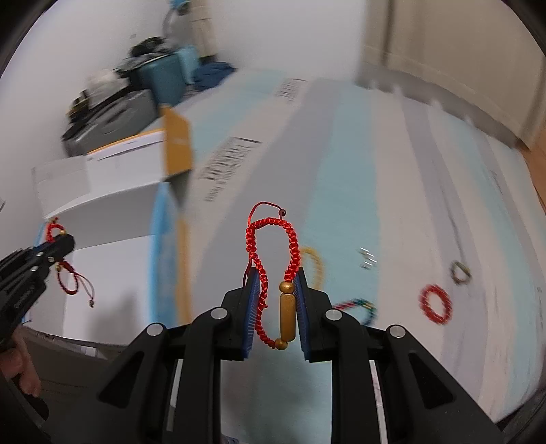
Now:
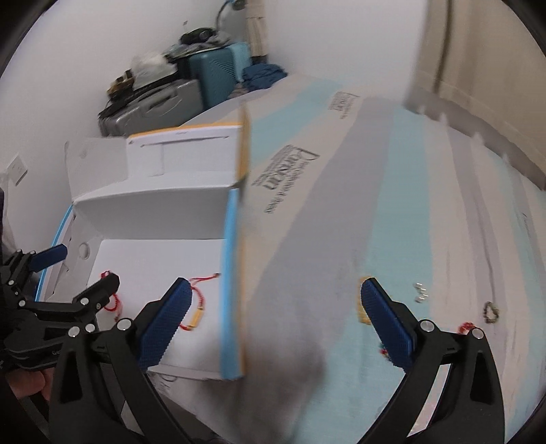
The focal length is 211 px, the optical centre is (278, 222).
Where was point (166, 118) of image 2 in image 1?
[122, 130]
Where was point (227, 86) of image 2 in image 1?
[178, 91]
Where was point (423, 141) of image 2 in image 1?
[373, 114]
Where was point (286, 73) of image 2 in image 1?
[234, 69]
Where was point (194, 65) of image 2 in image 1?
[144, 76]
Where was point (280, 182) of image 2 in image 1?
[221, 172]
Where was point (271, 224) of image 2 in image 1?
[210, 211]
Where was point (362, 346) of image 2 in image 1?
hidden
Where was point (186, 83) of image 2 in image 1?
[138, 94]
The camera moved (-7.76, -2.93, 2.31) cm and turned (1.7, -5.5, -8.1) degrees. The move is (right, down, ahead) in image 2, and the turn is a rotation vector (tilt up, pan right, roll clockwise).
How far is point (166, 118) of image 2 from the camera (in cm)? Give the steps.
Same point in image 1: (122, 130)
Lens distortion: too large to triangulate
Depth by eye ≈ 68.6 cm
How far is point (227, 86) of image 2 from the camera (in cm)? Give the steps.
Same point in image 1: (178, 91)
Lens distortion: too large to triangulate
Depth by eye ≈ 87.9 cm
